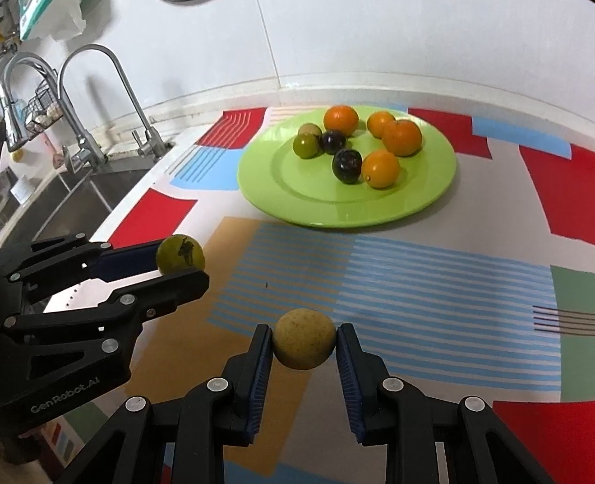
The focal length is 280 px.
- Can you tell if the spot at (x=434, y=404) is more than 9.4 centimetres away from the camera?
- No
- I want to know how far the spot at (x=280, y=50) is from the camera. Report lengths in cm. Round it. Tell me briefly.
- The spot at (x=280, y=50) lies at roughly 33 centimetres from the camera.
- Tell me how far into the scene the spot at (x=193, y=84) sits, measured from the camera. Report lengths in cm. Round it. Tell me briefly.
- Along the camera's viewing axis, the spot at (x=193, y=84) is 41 centimetres out.
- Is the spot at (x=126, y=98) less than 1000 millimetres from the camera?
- Yes
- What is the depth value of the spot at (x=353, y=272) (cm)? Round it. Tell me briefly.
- In this image, the depth of the spot at (x=353, y=272) is roughly 19 centimetres.
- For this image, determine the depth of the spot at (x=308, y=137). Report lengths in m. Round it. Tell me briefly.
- The spot at (x=308, y=137) lies at roughly 0.27 metres from the camera.
